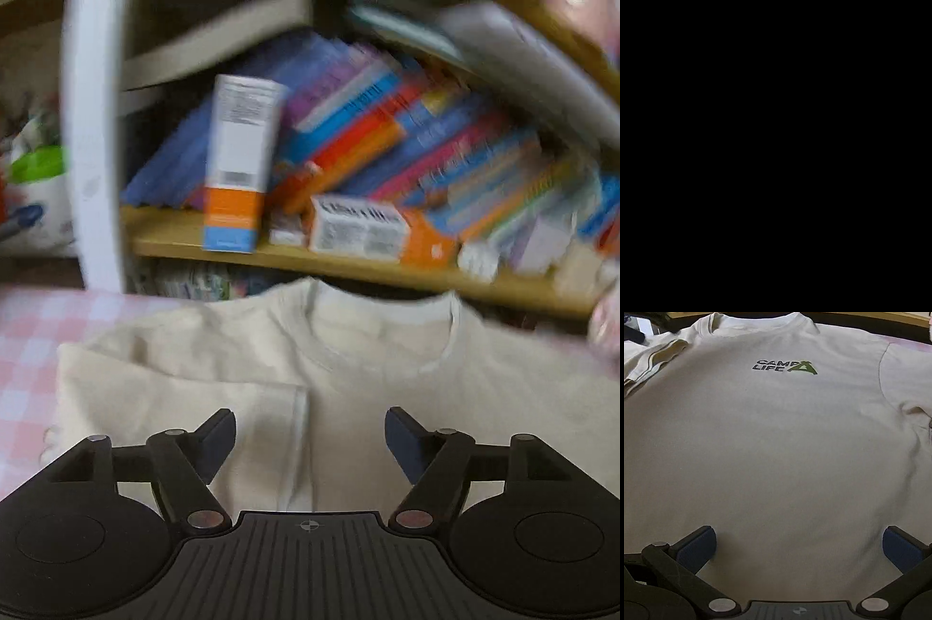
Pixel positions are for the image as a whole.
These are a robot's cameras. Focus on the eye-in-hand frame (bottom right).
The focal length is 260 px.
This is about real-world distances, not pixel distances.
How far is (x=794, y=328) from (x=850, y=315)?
0.12 meters

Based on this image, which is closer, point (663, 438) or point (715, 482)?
point (715, 482)

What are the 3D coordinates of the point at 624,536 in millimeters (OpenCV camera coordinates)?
(-107, 48, 152)

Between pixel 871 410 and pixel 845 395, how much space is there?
32 mm

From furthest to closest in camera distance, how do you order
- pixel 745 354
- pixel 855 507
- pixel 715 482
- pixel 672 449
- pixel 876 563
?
pixel 745 354, pixel 672 449, pixel 715 482, pixel 855 507, pixel 876 563

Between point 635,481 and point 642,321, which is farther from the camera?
point 642,321

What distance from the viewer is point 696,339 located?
0.39 m

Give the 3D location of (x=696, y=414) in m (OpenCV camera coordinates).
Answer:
(-0.078, -0.050, 0.238)

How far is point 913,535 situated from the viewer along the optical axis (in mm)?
140

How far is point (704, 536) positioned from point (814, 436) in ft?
0.40

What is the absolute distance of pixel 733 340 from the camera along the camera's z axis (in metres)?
0.37

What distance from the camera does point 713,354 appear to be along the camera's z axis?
1.099 feet

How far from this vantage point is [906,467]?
0.575ft

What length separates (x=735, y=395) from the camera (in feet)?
0.83

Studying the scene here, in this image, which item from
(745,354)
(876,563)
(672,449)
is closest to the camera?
(876,563)

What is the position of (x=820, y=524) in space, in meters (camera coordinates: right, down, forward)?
(0.025, 0.035, 0.153)

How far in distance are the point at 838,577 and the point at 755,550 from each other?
0.161 feet

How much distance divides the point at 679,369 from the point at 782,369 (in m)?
0.14

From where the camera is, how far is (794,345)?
1.112 ft

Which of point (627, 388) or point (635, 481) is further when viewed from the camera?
point (627, 388)

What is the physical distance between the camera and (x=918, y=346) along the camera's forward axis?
34.8cm

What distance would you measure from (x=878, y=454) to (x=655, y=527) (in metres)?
0.17

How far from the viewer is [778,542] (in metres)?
0.15
